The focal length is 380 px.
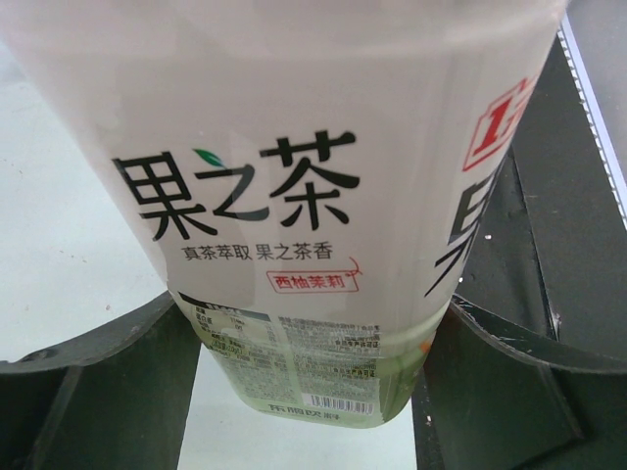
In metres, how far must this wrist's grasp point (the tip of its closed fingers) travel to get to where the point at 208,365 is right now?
0.178

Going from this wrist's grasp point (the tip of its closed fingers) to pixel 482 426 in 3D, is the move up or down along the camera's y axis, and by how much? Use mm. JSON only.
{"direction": "down", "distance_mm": 27}

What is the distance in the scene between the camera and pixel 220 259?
0.077 m

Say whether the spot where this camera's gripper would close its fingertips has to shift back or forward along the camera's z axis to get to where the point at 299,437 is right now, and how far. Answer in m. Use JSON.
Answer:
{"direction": "forward", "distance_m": 0.107}

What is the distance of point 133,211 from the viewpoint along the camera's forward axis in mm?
70

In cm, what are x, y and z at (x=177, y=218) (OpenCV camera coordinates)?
(-2.5, -0.3, 7.0)

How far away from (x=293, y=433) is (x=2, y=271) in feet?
1.062

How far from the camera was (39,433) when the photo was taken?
0.060 metres

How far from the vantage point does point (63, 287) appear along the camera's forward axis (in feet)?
1.128

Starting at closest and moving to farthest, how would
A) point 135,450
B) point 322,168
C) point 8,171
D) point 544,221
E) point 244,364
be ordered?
point 322,168, point 135,450, point 244,364, point 544,221, point 8,171

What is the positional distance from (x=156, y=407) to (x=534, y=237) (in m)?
0.260

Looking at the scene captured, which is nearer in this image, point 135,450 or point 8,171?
point 135,450

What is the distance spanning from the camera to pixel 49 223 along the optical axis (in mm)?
376

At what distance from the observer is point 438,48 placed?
45 mm

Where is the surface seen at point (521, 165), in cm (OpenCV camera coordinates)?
(15.5, -5.5, 28.8)

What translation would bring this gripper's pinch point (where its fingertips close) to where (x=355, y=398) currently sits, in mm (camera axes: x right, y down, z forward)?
(14, 33, -29)

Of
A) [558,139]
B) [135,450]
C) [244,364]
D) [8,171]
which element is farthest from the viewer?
[8,171]

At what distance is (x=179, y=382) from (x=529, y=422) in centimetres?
9.4

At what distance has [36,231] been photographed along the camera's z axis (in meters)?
0.376

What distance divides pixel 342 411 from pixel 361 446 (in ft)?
0.460

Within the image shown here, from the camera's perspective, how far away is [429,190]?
0.060 meters

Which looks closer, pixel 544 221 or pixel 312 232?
pixel 312 232

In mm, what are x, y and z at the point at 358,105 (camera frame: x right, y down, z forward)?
(5, -18, 51)

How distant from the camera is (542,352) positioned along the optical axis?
78mm

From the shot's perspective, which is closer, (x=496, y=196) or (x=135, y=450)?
(x=135, y=450)

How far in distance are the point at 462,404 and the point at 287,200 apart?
0.077 metres

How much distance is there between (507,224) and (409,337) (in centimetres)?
21.7
